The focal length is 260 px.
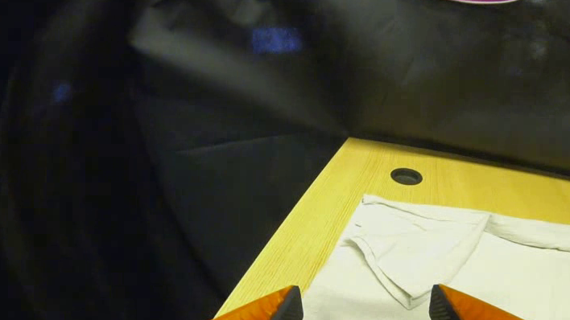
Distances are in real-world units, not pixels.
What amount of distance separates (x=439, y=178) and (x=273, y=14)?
451mm

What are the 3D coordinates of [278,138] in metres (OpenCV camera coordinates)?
(-0.015, -0.049, 0.522)

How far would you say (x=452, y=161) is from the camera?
427 mm

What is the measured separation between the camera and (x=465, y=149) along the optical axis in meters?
0.411

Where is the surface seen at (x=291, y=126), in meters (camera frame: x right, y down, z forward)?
(0.010, -0.075, 0.513)

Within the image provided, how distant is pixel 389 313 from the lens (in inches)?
7.04

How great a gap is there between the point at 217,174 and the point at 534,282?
583 mm

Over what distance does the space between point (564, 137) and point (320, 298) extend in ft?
1.774

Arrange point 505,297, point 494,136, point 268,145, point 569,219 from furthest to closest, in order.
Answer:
point 268,145 → point 494,136 → point 569,219 → point 505,297

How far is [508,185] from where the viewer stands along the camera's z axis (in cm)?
32.5

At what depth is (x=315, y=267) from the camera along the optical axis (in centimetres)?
25.1

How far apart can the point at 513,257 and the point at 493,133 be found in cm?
28.8

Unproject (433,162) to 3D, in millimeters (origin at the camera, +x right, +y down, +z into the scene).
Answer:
(281, 1, 432)

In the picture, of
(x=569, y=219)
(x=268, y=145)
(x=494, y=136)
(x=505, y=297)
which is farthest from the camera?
(x=268, y=145)

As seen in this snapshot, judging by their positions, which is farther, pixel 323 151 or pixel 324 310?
pixel 323 151

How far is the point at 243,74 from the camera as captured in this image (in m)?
0.457

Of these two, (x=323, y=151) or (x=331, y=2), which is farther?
(x=323, y=151)

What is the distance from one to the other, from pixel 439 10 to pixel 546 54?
20.5 cm

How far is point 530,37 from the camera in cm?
22.4

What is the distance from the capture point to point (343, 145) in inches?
21.23

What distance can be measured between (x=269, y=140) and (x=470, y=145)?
0.402 m

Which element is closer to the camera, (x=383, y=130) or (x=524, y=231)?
(x=524, y=231)

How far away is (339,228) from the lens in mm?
305
